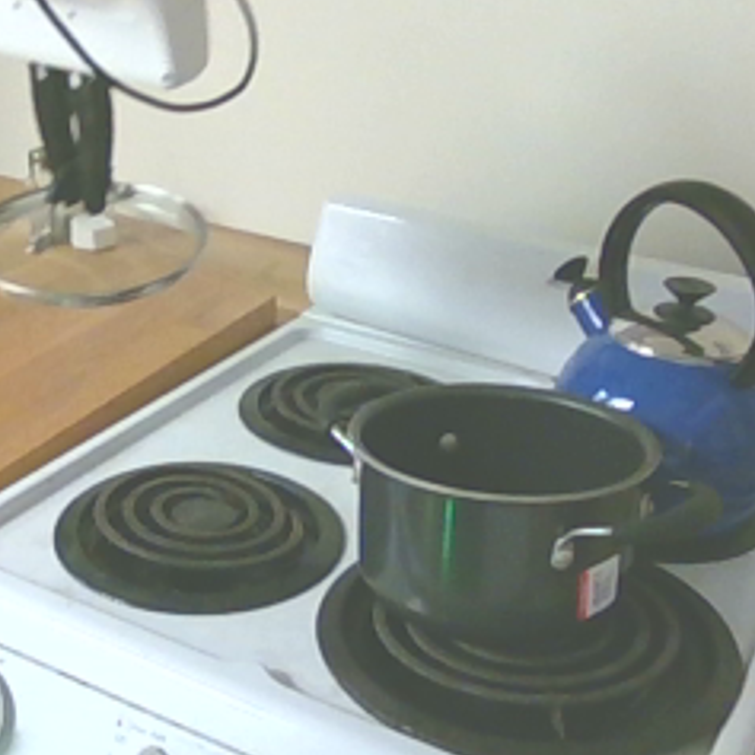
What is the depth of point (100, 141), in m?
0.817
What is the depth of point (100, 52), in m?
0.754
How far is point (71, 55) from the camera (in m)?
0.769
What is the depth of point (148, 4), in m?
0.710
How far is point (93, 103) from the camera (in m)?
0.793
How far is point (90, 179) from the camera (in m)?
0.827
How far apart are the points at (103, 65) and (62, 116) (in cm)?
6.5
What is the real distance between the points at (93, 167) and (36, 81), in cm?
6.4
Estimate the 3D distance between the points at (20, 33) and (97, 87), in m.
0.059
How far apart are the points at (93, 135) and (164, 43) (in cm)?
10.7
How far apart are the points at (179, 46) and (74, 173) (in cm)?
13.5
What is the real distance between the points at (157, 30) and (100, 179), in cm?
14.2
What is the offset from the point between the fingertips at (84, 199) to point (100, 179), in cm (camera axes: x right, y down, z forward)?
1.2, -1.1, -1.1
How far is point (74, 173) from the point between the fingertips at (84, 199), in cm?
2.5
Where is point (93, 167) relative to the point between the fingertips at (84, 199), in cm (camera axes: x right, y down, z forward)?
0.9, -1.6, -2.3
